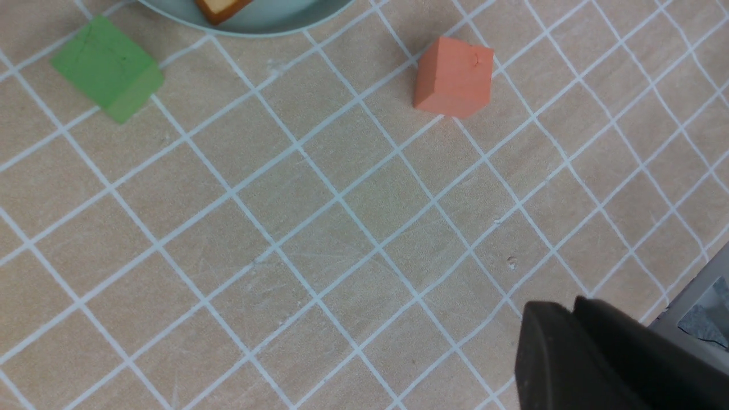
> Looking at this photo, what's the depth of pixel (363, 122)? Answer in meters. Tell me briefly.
It's about 0.327 meters away.
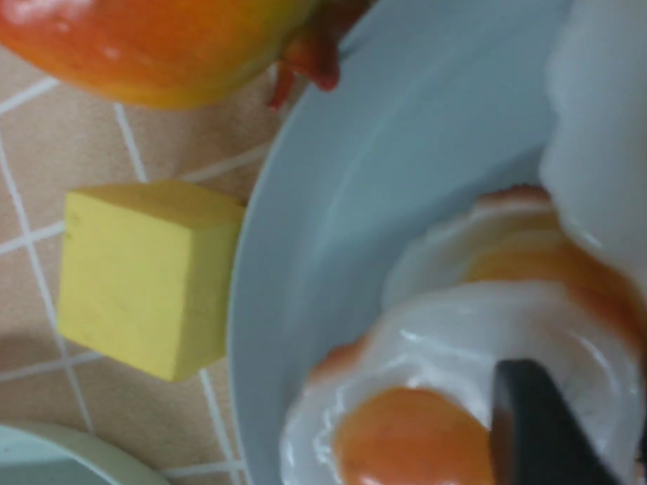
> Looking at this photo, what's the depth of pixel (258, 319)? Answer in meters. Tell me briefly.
It's about 0.148 meters away.
